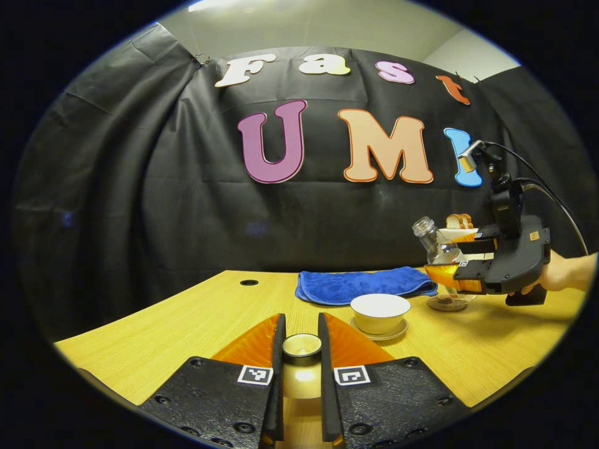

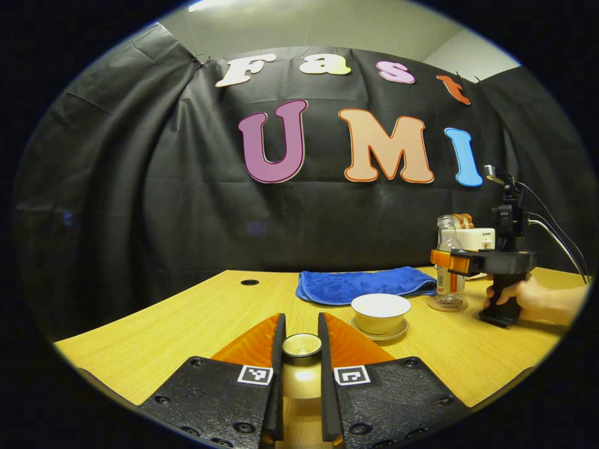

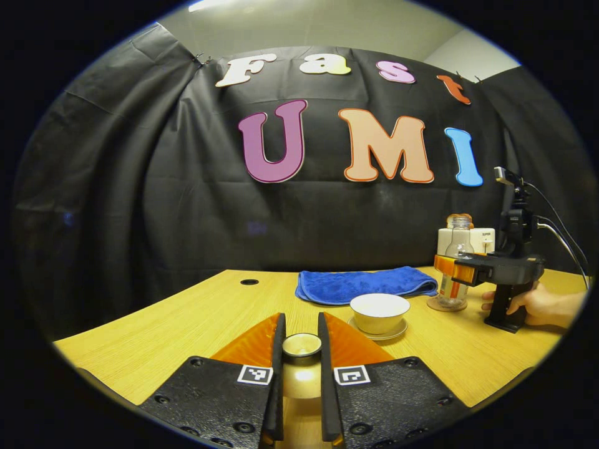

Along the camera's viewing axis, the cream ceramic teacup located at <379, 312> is 23 cm out.
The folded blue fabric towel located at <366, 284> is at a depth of 42 cm.
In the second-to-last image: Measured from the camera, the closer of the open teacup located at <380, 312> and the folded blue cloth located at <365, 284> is the open teacup.
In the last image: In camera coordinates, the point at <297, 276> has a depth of 62 cm.
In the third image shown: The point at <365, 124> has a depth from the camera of 60 cm.
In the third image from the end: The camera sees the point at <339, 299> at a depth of 37 cm.
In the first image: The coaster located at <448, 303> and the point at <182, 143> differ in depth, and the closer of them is the coaster located at <448, 303>.
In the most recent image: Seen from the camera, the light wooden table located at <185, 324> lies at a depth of 24 cm.
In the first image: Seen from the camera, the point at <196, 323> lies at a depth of 25 cm.
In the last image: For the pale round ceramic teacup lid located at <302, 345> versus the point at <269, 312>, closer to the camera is the pale round ceramic teacup lid located at <302, 345>.
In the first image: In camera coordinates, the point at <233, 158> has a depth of 66 cm.
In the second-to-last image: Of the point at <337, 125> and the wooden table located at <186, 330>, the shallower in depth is the wooden table located at <186, 330>.
